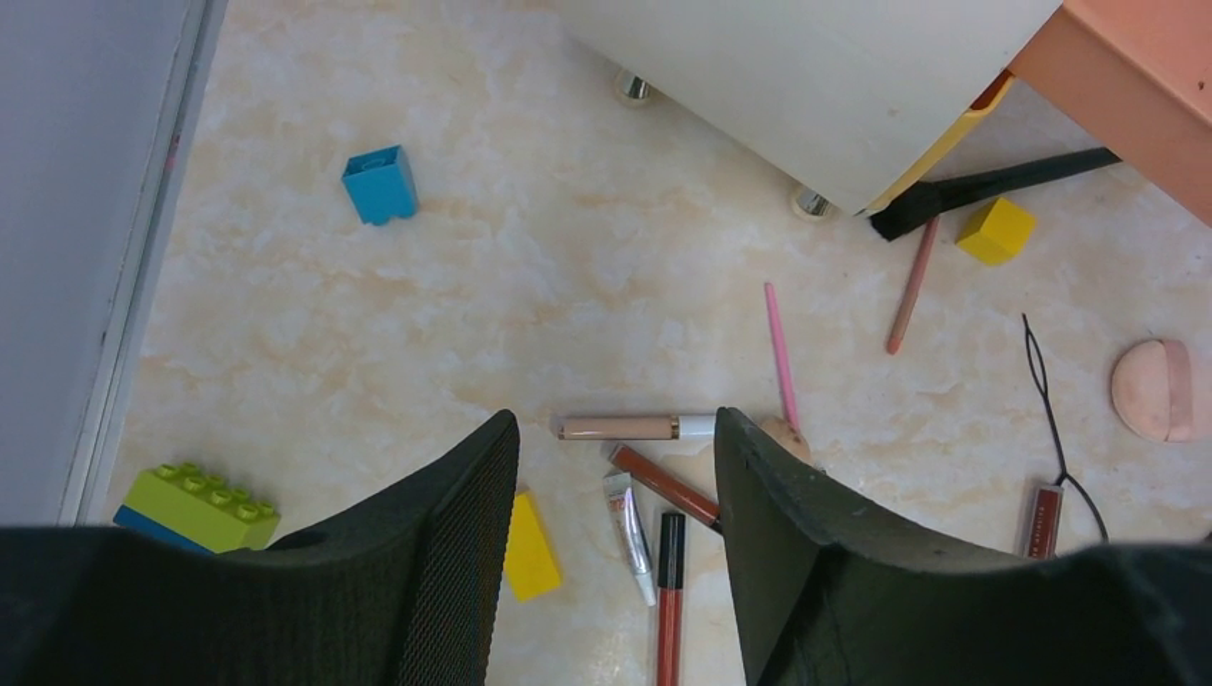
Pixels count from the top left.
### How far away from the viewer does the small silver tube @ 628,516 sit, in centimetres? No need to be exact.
I'd say 33 cm.

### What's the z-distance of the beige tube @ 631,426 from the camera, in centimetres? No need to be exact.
About 34 cm from the camera.

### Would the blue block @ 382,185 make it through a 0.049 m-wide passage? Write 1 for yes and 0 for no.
1

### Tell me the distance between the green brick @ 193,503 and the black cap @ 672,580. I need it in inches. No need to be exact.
It's about 10 in.

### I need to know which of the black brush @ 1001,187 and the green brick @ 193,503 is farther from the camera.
I'd go with the black brush.

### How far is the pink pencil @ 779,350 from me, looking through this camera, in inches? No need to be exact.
About 14 in.

